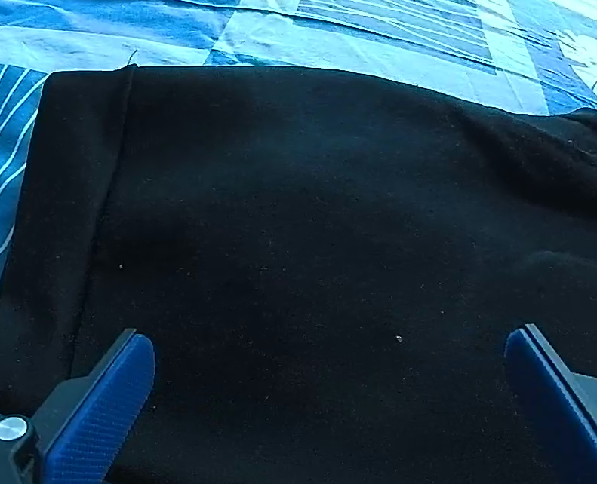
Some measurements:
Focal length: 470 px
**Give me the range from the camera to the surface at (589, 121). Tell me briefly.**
241 millimeters from the camera.

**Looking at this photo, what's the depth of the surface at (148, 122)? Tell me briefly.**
Roughly 176 millimeters.

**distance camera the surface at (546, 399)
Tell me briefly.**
Around 84 millimeters.

